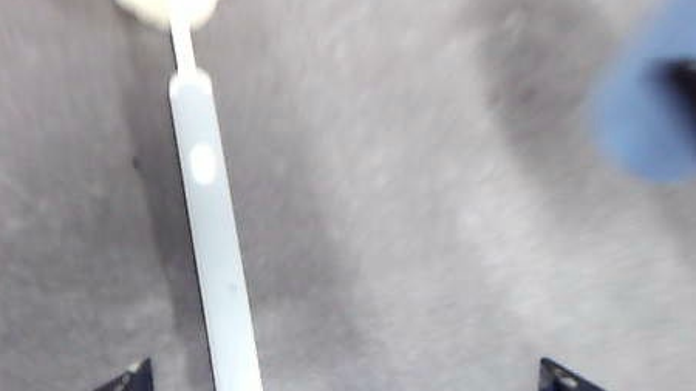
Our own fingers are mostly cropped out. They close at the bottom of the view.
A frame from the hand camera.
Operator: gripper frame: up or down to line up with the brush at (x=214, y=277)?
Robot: down
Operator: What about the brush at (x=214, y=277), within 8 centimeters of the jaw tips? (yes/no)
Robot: no
